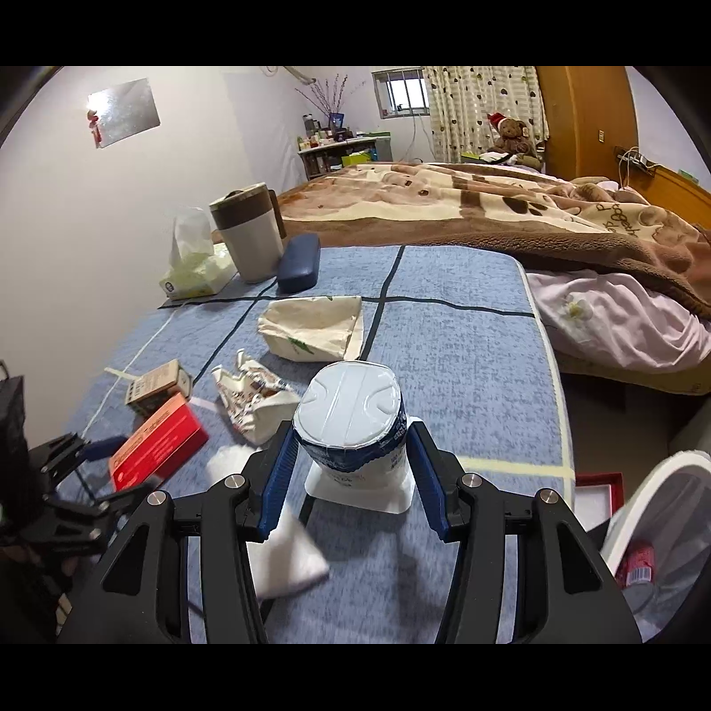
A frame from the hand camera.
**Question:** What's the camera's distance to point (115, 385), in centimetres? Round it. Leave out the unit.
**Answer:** 29

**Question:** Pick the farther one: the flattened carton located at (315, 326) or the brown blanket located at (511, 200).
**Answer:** brown blanket

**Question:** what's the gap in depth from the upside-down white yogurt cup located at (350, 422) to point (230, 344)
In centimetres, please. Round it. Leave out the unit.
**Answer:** 19

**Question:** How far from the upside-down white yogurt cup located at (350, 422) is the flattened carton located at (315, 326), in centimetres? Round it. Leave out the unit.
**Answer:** 17

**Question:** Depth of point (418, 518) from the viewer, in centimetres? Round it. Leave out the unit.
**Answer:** 14

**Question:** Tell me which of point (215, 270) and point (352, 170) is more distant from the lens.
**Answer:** point (352, 170)

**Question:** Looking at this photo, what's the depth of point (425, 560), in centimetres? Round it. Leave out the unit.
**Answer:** 12

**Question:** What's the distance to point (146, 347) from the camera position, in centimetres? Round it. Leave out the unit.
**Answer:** 34

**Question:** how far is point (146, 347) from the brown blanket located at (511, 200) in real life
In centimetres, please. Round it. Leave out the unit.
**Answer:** 96

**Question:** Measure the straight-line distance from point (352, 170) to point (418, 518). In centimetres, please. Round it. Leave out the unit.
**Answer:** 161

